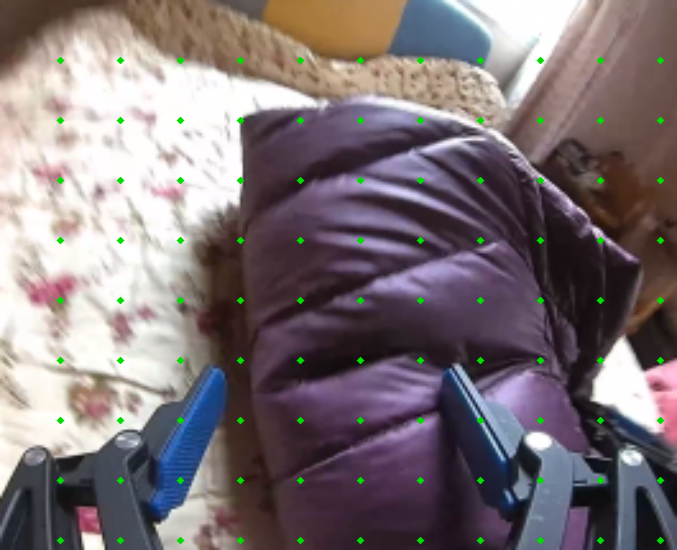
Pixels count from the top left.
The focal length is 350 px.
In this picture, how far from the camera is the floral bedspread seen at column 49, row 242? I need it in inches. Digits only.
6.3
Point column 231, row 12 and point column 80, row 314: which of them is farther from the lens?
point column 231, row 12
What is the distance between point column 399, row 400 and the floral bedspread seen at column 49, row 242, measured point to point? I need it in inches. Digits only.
8.3
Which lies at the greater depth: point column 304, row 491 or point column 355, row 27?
point column 355, row 27
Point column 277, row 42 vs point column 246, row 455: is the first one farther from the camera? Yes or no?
yes
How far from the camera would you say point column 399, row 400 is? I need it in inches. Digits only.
4.6
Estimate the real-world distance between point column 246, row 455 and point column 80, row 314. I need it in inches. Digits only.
4.4
